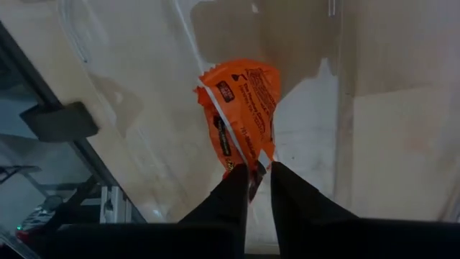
Operator: Sideways, where's the orange candy at 241,108 compared to the fingertips? Tell me briefly.
Robot: Should be 0.007 meters left.
Operator: In the gripper's camera frame: up or down to point at the orange candy at 241,108? Tell me briefly.
Robot: Up, toward the orange candy at 241,108.
